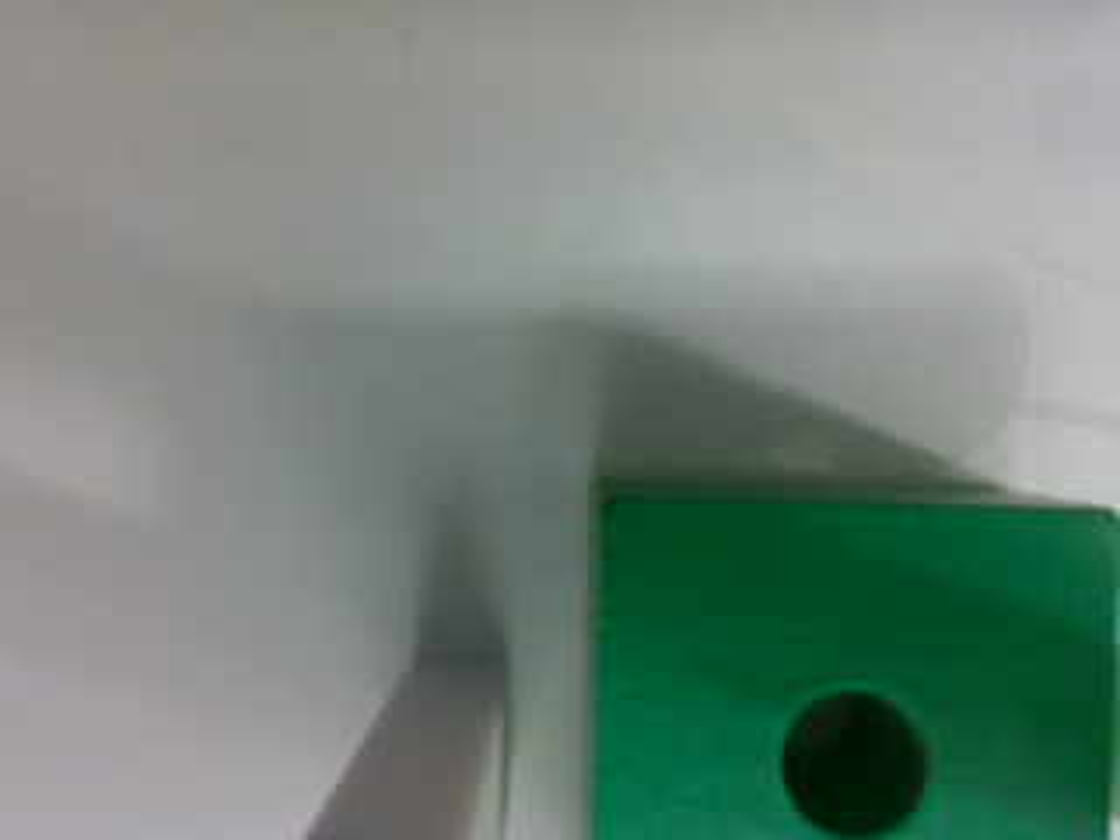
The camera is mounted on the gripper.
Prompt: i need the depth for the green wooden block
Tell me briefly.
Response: Roughly 0.122 meters from the viewpoint.

